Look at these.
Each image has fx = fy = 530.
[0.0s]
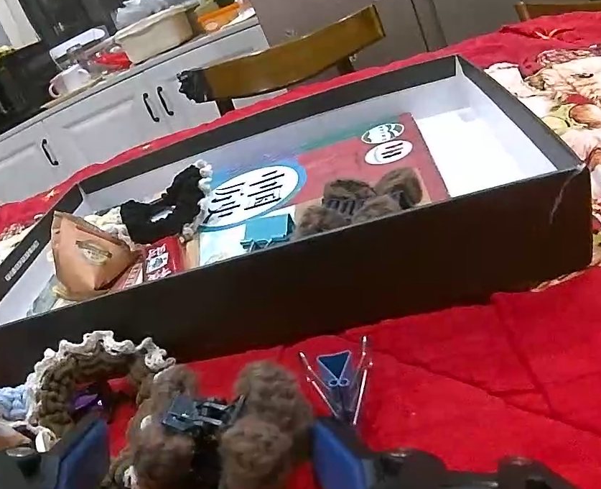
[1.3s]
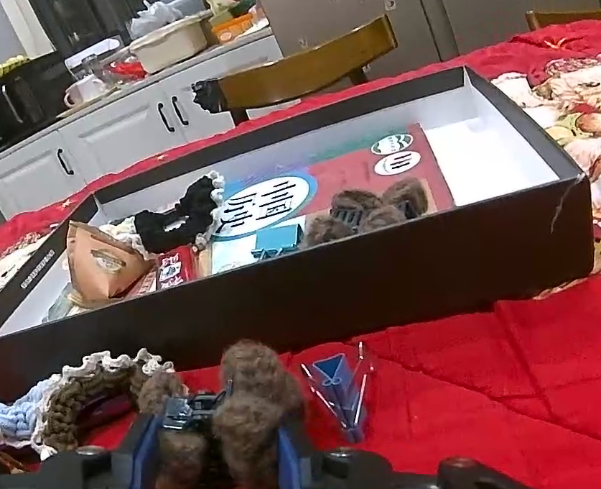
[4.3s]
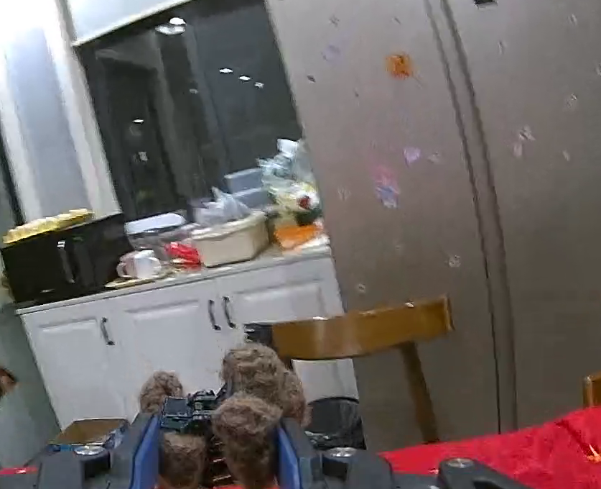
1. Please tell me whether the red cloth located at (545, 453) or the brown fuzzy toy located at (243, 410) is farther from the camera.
red cloth
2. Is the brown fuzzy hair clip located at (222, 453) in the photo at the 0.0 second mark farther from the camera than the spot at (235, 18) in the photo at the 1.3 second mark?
no
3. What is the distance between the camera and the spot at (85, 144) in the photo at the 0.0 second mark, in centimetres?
187.1
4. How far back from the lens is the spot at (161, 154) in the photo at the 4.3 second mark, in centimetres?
233.8
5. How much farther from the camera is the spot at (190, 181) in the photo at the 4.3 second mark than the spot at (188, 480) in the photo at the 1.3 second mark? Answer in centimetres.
219.5
